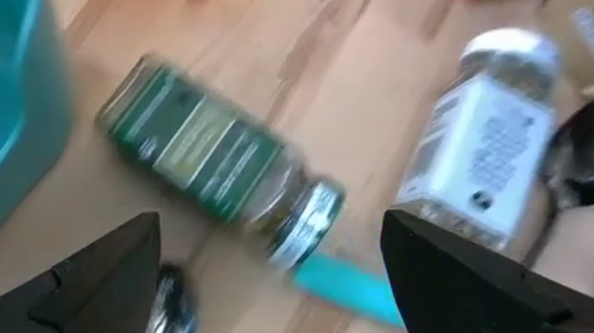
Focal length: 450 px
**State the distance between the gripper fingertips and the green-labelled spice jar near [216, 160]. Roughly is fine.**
Around 0.08 m

